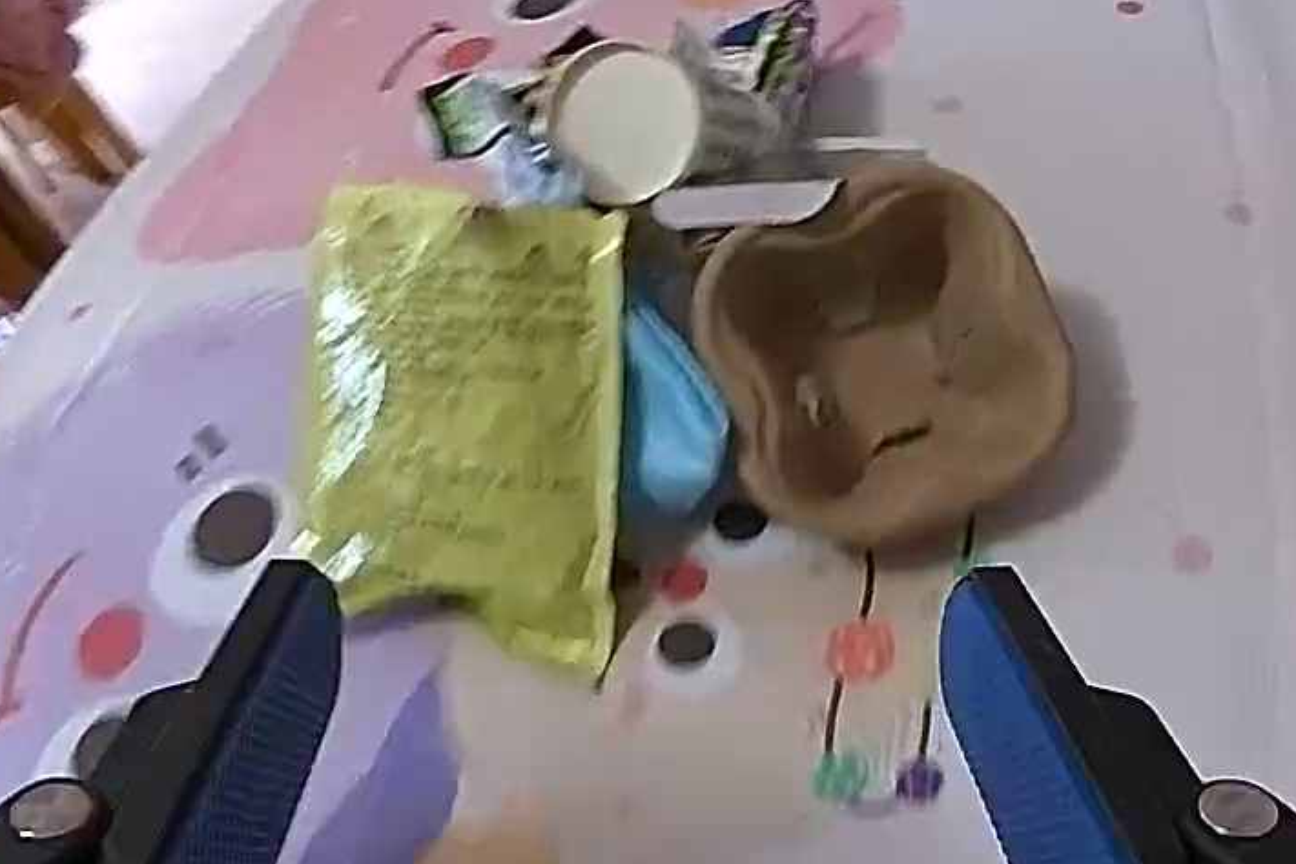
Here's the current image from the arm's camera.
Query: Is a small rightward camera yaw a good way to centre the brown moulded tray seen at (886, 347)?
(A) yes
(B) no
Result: (A)
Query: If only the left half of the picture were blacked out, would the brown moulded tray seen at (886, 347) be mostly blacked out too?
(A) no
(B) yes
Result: (A)
